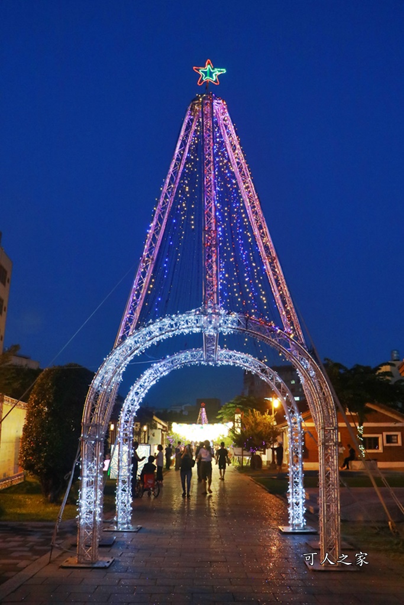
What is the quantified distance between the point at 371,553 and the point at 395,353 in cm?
6775

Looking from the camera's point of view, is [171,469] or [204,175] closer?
[204,175]

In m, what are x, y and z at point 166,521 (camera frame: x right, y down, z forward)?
(-0.88, 5.42, 14.11)

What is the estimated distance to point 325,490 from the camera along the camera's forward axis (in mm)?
9727

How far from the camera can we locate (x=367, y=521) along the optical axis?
14.3m

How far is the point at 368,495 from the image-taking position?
16922 millimetres

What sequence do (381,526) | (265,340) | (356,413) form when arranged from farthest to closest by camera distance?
(356,413) > (381,526) > (265,340)

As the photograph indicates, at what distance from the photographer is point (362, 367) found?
34.8 meters

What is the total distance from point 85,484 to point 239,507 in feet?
28.6

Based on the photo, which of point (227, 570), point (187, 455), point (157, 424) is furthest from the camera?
point (157, 424)

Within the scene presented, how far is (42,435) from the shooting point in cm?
1588

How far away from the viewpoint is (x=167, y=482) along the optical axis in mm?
26891

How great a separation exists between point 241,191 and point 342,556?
7162mm

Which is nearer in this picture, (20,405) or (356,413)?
(20,405)

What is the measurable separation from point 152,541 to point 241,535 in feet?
6.70

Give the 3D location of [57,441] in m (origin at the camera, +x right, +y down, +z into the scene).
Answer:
(-4.01, 3.85, 15.85)

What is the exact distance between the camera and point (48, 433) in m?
15.9

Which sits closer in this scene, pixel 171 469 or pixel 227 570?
pixel 227 570

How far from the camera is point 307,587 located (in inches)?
311

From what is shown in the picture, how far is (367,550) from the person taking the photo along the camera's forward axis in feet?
34.5

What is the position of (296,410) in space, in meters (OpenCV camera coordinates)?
(2.25, 2.58, 13.55)

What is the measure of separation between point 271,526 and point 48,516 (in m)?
5.54

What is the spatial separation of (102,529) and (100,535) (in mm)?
1182
